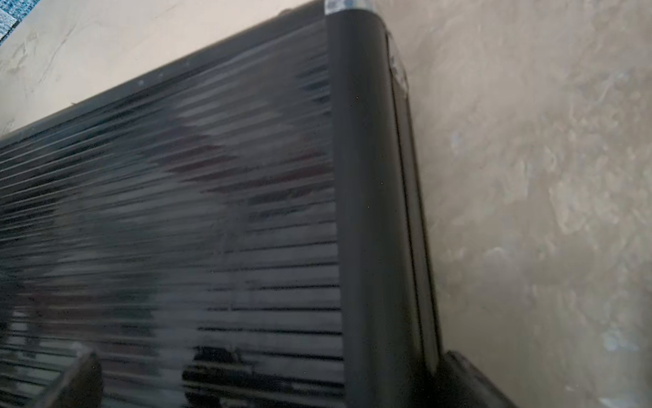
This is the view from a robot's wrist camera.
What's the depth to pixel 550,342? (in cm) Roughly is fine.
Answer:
13
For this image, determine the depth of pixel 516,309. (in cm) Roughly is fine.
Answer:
14
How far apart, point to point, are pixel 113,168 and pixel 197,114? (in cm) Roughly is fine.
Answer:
5
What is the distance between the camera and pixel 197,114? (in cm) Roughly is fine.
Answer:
13
